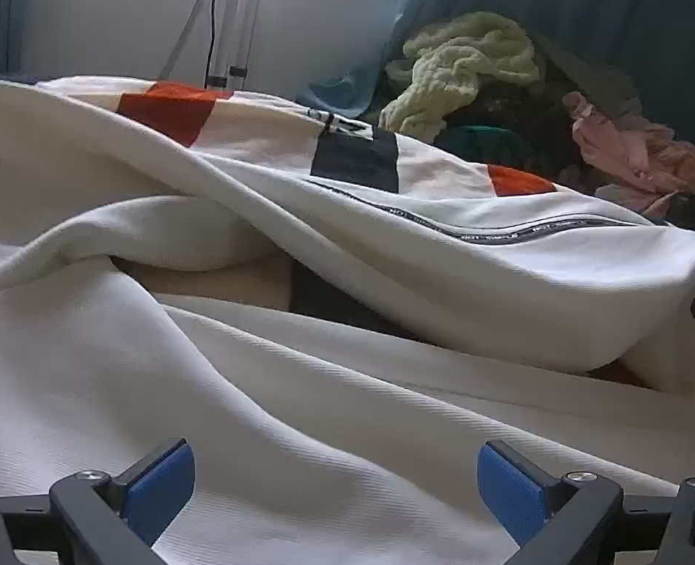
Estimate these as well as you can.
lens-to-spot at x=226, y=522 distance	18 centimetres
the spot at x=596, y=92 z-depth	136 centimetres
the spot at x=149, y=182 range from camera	30 centimetres
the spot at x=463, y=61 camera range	128 centimetres
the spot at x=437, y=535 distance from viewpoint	20 centimetres
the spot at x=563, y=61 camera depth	140 centimetres
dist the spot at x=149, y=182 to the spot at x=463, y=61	117 centimetres
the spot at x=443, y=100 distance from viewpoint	124 centimetres
